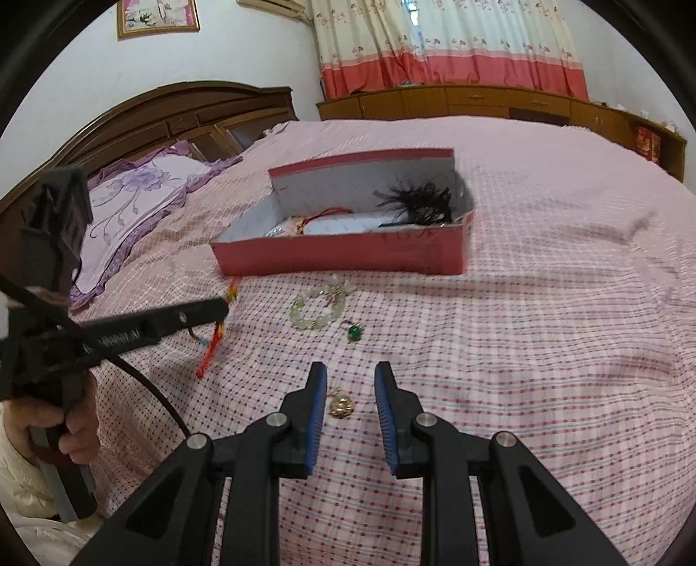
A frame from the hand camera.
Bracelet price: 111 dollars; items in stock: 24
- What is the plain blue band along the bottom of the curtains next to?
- The band along the bottom of the curtains is red or coral, not blue, and it hangs just above the wooden cabinet.
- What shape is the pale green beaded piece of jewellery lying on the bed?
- A ring or loop
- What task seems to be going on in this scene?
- Picking up or sorting jewellery
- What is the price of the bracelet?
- 111 dollars
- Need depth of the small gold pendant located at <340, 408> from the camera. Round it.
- approximately 14 centimeters
